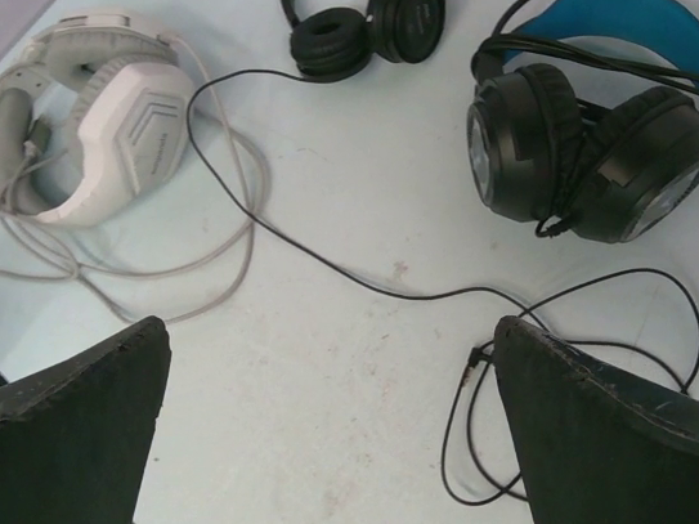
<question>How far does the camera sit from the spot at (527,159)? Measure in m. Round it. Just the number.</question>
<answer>0.33</answer>
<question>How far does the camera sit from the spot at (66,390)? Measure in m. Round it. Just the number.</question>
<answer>0.09</answer>
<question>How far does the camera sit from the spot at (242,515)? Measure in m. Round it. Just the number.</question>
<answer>0.39</answer>
